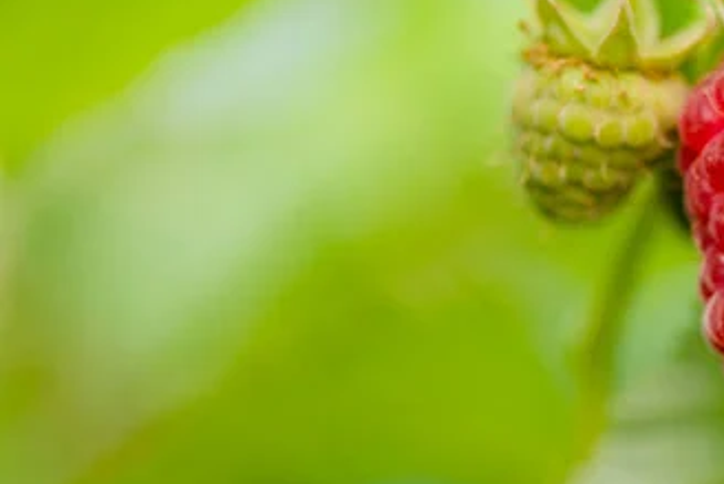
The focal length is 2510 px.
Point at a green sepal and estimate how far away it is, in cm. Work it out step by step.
Pixel: (612, 27)
Endpoints: (530, 7), (700, 45)
Apparent size = sqrt((700 - 530)^2 + (45 - 7)^2) = 174 px
Physical size ≈ 1.2 cm
Depth = focal length * physical size / apparent size = 2510 * 1.2 / 174 = 17.3 cm
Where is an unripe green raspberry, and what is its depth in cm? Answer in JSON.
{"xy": [594, 100], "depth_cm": 16.8}
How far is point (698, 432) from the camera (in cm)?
19.2
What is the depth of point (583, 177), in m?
0.170
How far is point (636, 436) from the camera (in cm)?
19.3
